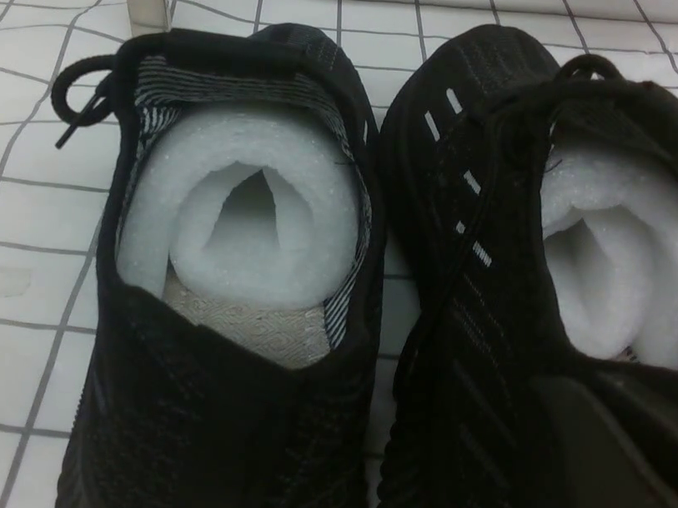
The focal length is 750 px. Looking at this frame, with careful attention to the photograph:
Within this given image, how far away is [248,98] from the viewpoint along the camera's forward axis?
0.210 metres

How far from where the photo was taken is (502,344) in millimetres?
186

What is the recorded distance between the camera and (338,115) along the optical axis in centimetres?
20.7

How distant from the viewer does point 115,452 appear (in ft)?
0.518

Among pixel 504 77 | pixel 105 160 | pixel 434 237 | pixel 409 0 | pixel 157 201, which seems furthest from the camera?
pixel 409 0

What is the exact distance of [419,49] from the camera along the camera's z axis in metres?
0.430

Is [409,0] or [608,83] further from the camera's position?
[409,0]

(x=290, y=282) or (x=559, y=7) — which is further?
(x=559, y=7)

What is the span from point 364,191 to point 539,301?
0.064m

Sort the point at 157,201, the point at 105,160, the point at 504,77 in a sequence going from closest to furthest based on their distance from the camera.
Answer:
the point at 157,201
the point at 504,77
the point at 105,160

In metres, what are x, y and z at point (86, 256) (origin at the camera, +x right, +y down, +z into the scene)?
(-0.098, 0.001, 0.287)

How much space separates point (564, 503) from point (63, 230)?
24.4 centimetres

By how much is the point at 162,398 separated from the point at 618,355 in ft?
0.531

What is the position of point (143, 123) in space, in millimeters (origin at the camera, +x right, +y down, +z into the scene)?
(-56, -38, 213)

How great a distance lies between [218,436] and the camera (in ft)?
0.480

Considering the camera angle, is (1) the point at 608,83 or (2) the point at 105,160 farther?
(2) the point at 105,160

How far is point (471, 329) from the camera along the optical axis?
0.199m

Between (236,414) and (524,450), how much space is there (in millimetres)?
53

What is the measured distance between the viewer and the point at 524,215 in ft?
0.618

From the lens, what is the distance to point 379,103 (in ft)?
1.266

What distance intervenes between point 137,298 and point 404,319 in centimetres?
15.1

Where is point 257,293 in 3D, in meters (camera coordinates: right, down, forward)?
(-0.027, 0.013, 0.244)

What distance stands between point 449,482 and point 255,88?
0.116m
